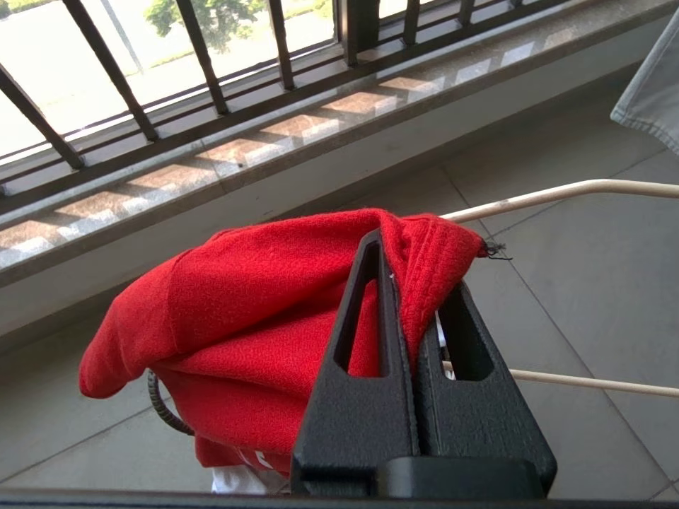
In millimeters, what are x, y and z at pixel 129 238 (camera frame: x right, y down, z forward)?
(-385, -29, 860)

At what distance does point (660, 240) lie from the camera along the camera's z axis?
1.077m

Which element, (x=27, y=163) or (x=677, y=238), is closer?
(x=27, y=163)

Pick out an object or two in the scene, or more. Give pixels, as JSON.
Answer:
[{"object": "garment", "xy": [245, 319]}]

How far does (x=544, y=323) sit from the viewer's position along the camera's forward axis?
993mm

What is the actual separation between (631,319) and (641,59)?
0.737 meters

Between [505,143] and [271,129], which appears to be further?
[505,143]

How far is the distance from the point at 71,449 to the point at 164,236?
1.483ft

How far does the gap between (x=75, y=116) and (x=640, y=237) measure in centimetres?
122.2

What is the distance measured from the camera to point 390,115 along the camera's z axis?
91.0 centimetres

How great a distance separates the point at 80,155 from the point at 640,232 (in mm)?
1215

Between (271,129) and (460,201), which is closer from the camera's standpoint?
(271,129)

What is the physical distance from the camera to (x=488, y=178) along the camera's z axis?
3.819 ft

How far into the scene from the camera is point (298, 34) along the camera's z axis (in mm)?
876

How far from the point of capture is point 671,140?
26.54 inches

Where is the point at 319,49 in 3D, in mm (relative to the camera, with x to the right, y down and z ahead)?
(-38, -401, 907)

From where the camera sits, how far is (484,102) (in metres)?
1.051

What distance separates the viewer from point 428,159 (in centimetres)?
114.8
